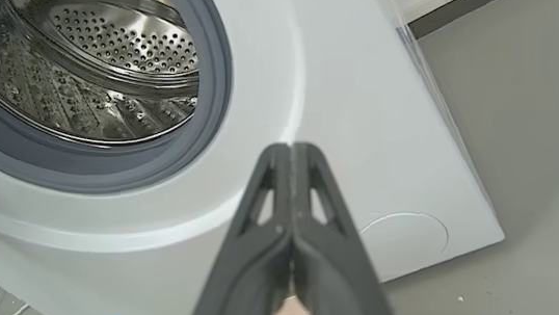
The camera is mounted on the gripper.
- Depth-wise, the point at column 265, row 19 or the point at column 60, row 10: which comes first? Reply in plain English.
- Between the point at column 265, row 19 and the point at column 60, row 10, the one closer to the camera is the point at column 265, row 19.
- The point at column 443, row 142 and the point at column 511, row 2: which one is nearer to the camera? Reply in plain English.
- Comparing the point at column 443, row 142 and the point at column 511, row 2, the smaller distance from the camera belongs to the point at column 443, row 142.
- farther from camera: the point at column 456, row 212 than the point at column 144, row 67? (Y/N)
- N
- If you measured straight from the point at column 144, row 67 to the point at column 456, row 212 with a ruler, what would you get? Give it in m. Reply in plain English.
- The Euclidean distance from the point at column 144, row 67 to the point at column 456, row 212 measures 0.599 m.
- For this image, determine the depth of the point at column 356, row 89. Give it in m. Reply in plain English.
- The depth at the point at column 356, row 89 is 0.490 m.
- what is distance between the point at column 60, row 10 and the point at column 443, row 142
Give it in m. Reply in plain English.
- The segment joining the point at column 60, row 10 and the point at column 443, row 142 has a length of 0.676 m.
